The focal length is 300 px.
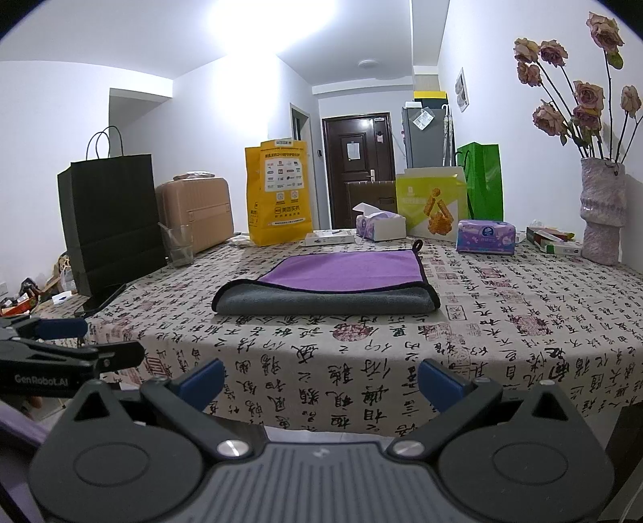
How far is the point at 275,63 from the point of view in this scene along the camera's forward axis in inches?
116.28

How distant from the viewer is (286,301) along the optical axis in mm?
384

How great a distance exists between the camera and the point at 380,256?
24.31 inches

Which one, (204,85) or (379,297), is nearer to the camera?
(379,297)

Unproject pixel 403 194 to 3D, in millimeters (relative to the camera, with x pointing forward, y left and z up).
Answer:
(811, -234, 278)

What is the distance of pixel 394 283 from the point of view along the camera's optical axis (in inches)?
17.64

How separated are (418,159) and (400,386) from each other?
132.86 inches

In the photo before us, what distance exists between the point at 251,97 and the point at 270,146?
2.75 meters

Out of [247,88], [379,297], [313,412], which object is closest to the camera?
[313,412]

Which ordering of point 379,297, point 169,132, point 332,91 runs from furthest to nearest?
1. point 332,91
2. point 169,132
3. point 379,297

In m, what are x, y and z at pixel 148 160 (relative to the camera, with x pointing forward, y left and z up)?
(0.654, 0.472, 0.351)

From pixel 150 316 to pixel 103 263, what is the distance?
1.033 ft

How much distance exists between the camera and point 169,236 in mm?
716

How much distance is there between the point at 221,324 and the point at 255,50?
3655 millimetres

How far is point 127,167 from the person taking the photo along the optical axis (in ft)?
1.96

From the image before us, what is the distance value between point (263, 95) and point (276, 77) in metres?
0.56

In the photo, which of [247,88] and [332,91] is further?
[332,91]

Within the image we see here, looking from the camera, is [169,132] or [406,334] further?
[169,132]

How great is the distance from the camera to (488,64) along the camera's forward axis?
1182 mm

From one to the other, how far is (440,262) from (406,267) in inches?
3.55

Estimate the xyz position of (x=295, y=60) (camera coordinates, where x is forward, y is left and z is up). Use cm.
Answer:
(316.3, 37.4, 311.6)

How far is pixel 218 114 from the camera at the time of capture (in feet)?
9.57

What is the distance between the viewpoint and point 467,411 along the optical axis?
68mm
